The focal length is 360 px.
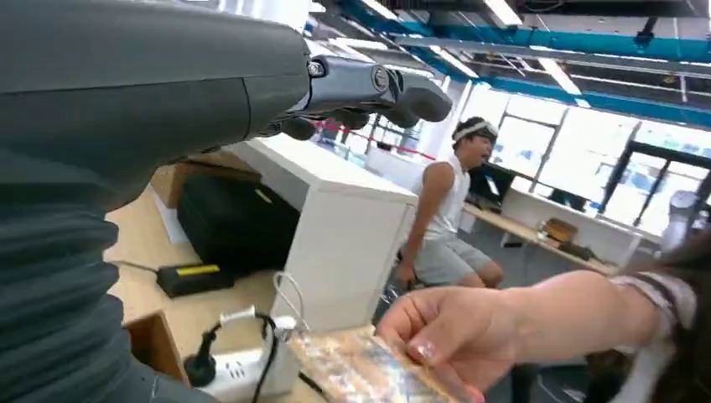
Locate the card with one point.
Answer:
(370, 373)

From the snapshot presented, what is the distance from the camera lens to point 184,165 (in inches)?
31.63

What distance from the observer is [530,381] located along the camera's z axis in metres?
0.836
